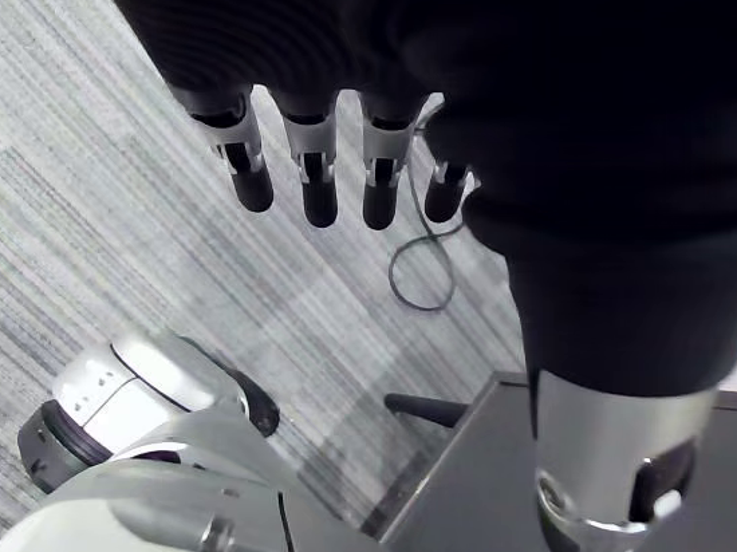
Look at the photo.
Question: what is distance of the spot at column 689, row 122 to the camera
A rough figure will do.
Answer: 4 centimetres

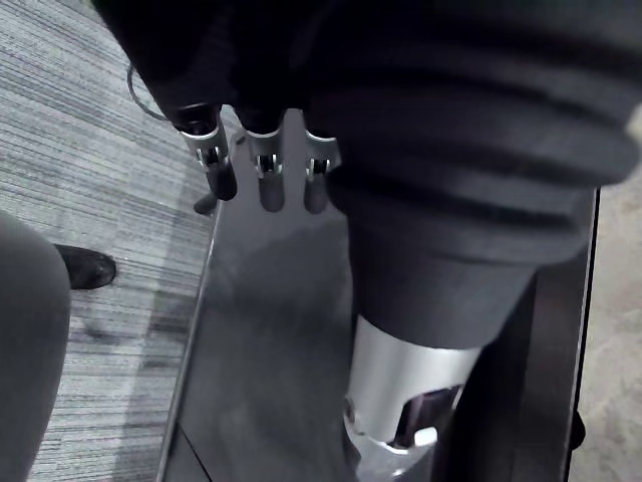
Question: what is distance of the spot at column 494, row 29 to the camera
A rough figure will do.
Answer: 4 centimetres

